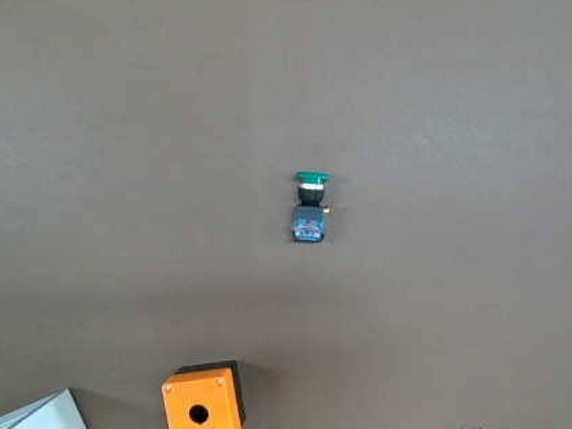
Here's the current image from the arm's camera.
[request] How far apart are point x=528, y=187 and point x=331, y=71 in real space, point to point?
[1] 10.4 inches [2] 19.7 inches
[reply] 1
[request] Point x=113, y=82 is less than 10 inches from camera, true?
[1] No [2] Yes
[reply] 1
[request] Give the depth of point x=290, y=62 relative to the camera.
[1] 24.5 inches [2] 46.5 inches [3] 12.9 inches
[reply] 1
[request] Along the camera's optical axis, how much farther is point x=17, y=346 than point x=535, y=52?
[1] 5.8 inches [2] 3.8 inches
[reply] 2
[request] Can you tell how far point x=331, y=71 is from the camera?
[1] 43.5 inches [2] 77.9 inches [3] 13.6 inches [4] 24.3 inches
[reply] 4
[request] For this image, determine the depth of point x=272, y=117.
[1] 13.8 inches [2] 24.7 inches
[reply] 2
[request] Length of the straight line joining point x=535, y=52 and point x=17, y=346?
[1] 51.8 inches [2] 95.3 inches [3] 175.5 inches [4] 28.1 inches
[reply] 4
[request] How far from the camera would you say point x=528, y=187 is?
[1] 38.7 inches [2] 23.4 inches [3] 64.1 inches
[reply] 2
